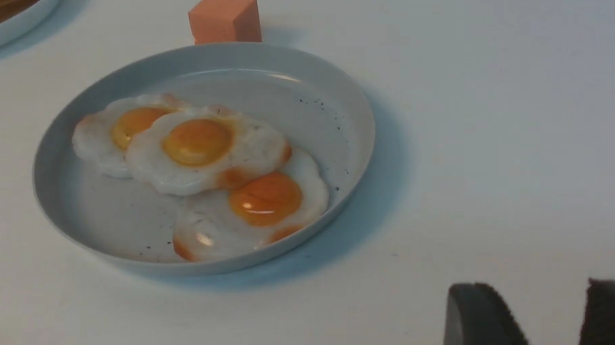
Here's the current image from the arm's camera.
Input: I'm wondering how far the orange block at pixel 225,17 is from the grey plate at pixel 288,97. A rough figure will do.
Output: 69 mm.
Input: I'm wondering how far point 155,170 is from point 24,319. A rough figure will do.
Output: 94 mm.
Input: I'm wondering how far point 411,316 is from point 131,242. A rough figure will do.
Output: 140 mm.
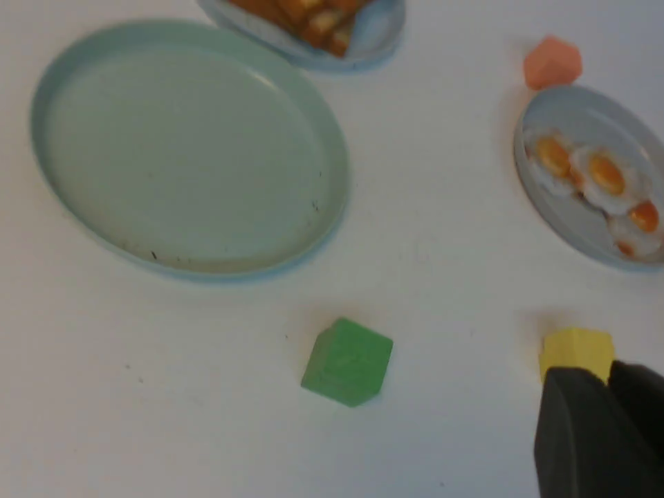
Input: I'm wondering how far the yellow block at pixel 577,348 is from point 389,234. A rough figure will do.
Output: 142 mm.
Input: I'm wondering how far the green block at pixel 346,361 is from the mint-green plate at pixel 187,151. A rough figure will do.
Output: 163 mm.
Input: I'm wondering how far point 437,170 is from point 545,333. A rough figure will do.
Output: 143 mm.
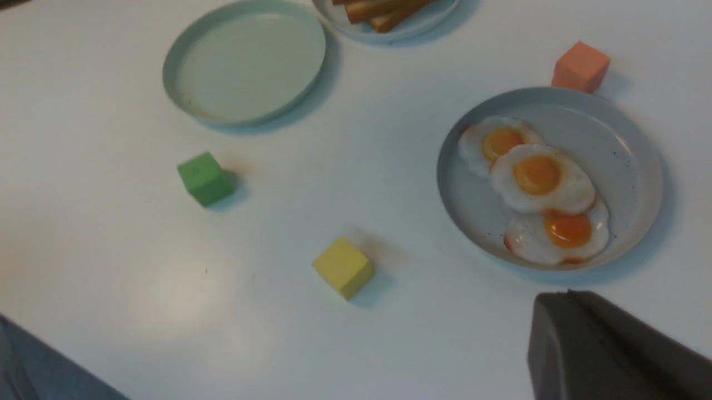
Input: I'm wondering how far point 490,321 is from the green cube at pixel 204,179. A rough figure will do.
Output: 286 mm.
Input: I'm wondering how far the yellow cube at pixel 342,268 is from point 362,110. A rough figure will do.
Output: 191 mm.
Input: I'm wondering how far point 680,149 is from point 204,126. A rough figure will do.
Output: 467 mm.
